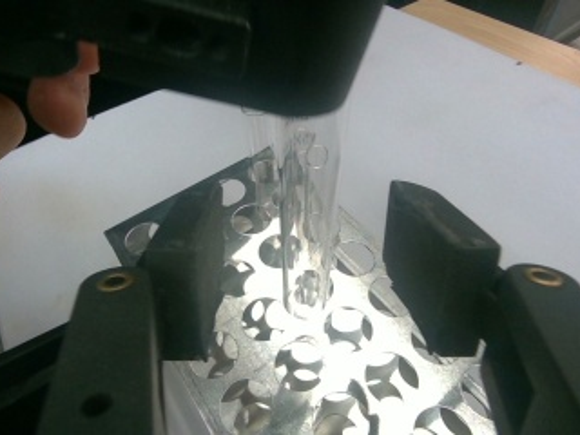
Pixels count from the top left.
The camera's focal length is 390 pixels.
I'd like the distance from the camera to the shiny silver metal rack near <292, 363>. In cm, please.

14.4 cm

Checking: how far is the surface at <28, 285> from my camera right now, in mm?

253 mm

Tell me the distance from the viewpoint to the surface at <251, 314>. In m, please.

0.157 m

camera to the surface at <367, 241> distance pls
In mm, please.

178 mm

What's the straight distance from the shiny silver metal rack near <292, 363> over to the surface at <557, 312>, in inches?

3.8 in

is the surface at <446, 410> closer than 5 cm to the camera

no

